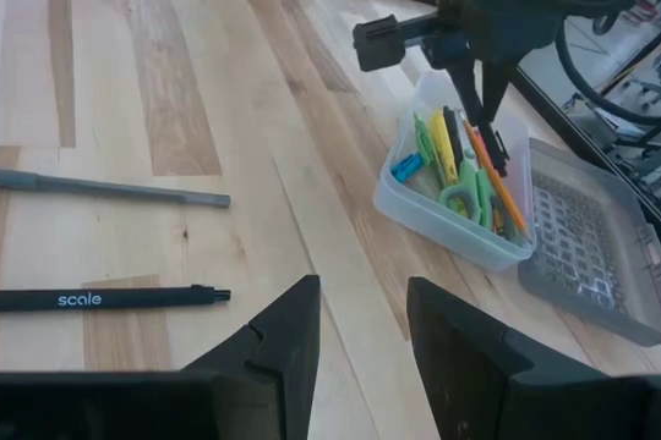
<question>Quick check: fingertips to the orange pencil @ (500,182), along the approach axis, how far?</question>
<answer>24.1 centimeters</answer>
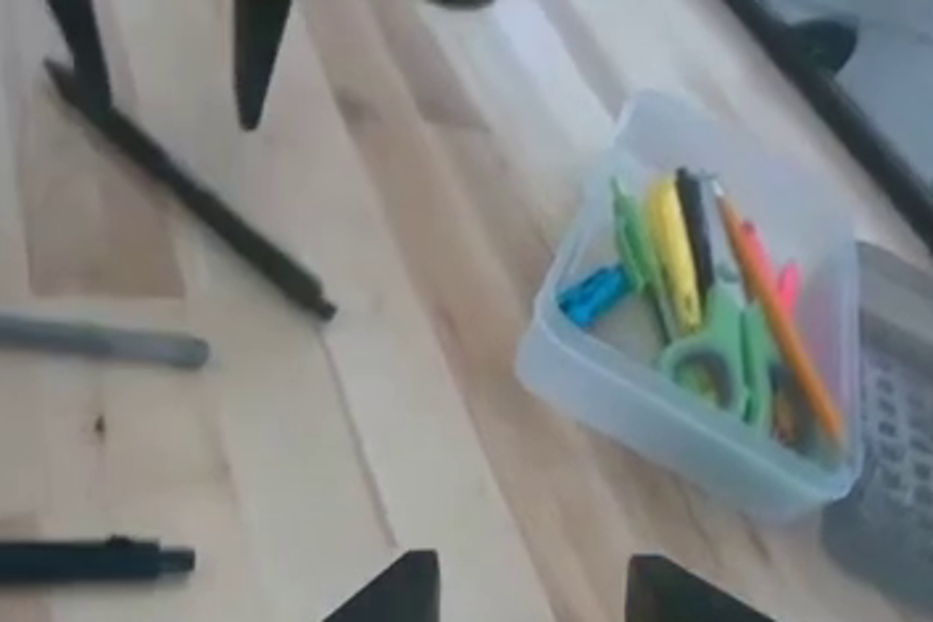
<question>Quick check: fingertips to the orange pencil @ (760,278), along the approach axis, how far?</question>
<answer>28.7 centimeters</answer>
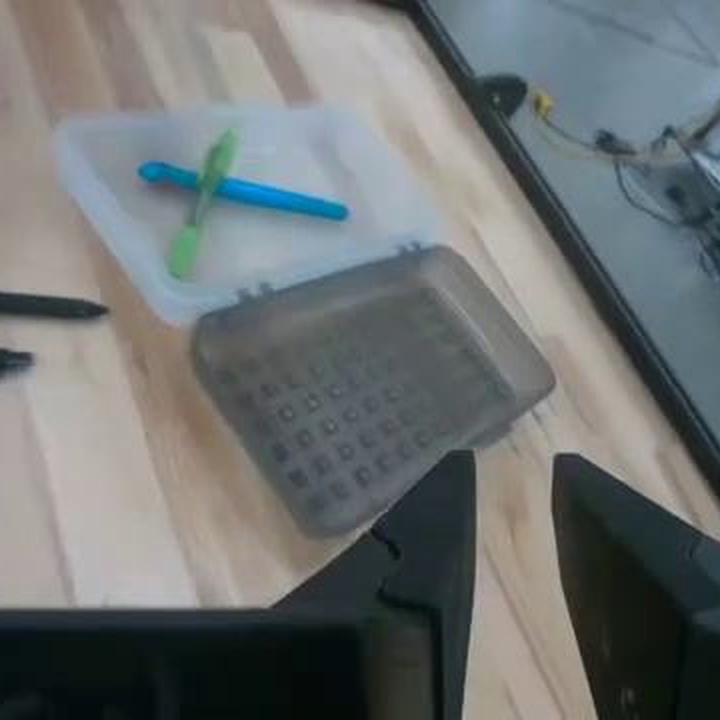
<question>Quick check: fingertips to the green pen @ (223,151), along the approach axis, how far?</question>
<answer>33.6 centimeters</answer>
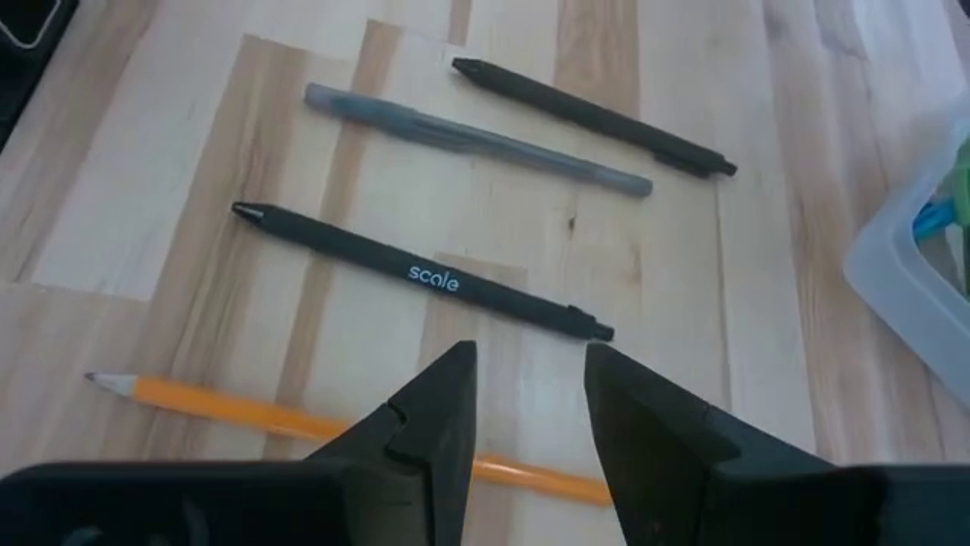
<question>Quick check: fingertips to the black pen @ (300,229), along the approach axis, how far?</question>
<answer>6.7 centimeters</answer>
